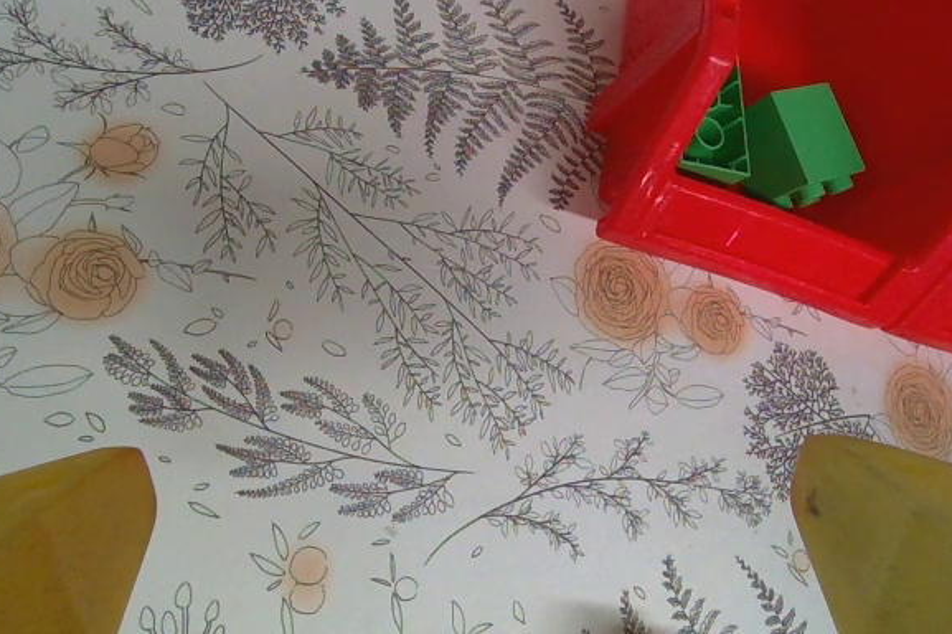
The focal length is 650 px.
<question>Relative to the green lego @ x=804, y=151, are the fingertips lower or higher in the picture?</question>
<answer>lower</answer>
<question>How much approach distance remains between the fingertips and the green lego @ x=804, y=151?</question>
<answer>0.163 m</answer>
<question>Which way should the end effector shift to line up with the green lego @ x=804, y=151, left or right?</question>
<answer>right</answer>
